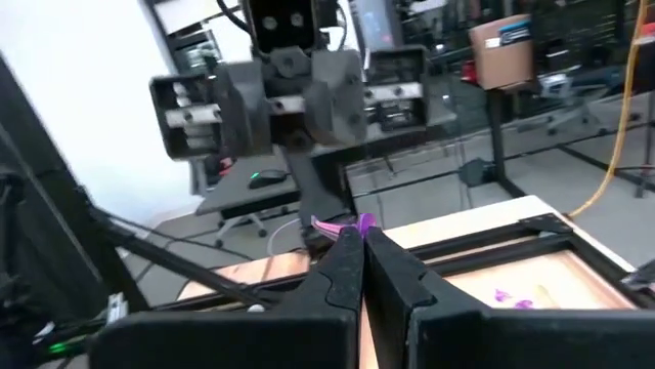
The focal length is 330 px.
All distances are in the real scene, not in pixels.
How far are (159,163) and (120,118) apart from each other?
1.686ft

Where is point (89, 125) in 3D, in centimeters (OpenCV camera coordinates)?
(-205.8, -49.3, 276.2)

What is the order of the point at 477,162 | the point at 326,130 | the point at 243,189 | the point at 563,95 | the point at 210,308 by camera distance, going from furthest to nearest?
the point at 563,95, the point at 477,162, the point at 243,189, the point at 210,308, the point at 326,130

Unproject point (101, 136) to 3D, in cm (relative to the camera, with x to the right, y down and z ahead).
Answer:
(-200.8, -40.9, 284.0)

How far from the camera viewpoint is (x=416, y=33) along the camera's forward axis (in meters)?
3.16

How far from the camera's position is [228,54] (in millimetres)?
2913

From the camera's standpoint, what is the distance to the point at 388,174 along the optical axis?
3.18 meters

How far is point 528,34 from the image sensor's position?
1.80 m

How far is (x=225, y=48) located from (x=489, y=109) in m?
2.23

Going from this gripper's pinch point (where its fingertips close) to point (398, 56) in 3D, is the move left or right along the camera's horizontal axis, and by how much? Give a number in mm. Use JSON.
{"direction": "right", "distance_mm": 35}

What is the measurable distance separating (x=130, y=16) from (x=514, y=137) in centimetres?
372.9

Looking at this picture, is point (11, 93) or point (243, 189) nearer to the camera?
point (11, 93)

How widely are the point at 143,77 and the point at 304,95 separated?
347.6 centimetres

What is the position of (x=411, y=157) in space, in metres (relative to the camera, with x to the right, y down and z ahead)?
(0.813, -0.279, 3.447)

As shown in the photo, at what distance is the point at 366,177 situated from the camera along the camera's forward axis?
327.5 cm

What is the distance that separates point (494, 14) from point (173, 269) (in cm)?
347.0

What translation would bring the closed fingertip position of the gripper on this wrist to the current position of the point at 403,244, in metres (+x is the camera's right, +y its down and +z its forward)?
(0.125, 0.098, 0.531)

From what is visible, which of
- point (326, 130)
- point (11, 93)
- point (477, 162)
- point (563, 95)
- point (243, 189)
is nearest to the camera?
point (326, 130)

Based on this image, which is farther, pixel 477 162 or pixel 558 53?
pixel 477 162

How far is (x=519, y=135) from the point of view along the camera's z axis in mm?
3178

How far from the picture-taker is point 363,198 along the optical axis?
2.87m

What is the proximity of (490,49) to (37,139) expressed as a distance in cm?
208.5

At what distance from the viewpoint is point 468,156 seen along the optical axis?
3053mm

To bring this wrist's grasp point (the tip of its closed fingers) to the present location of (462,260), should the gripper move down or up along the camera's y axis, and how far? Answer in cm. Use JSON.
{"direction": "down", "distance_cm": 10.7}

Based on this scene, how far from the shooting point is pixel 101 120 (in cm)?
283.4

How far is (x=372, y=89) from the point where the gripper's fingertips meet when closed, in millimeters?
148
